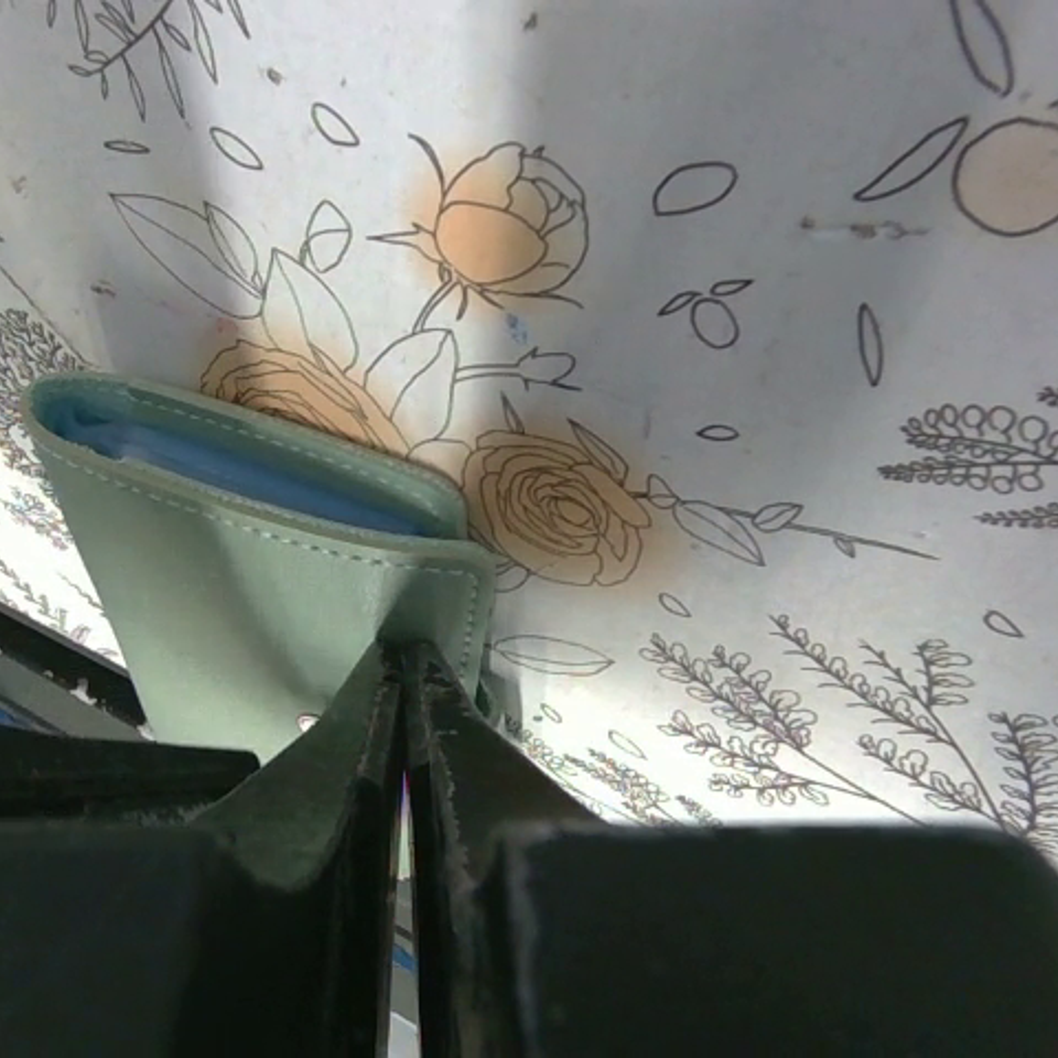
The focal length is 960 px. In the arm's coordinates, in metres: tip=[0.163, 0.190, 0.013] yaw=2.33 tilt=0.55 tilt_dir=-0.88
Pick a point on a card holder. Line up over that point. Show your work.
Card holder: pixel (223, 505)
Spot straight below the gripper: (439, 610)
Offset right in the picture ≈ -0.029 m
Offset up in the picture ≈ 0.022 m
Picture right, in the arm's axes = (cos(yaw), sin(yaw)) = (cos(2.33), sin(2.33)) = (-0.688, 0.725)
Picture up, in the arm's axes = (-sin(yaw), cos(yaw)) = (-0.725, -0.688)
Move = offset right × picture right + offset up × picture up = -0.029 × (-0.688, 0.725) + 0.022 × (-0.725, -0.688) = (0.004, -0.036) m
Target = tip + move = (0.163, 0.190) + (0.004, -0.036) = (0.167, 0.154) m
Distance to move = √(0.004² + (-0.036)²) = 0.036 m
Lined up already (within 0.02 m)? 0.036 ≥ 0.02, so no
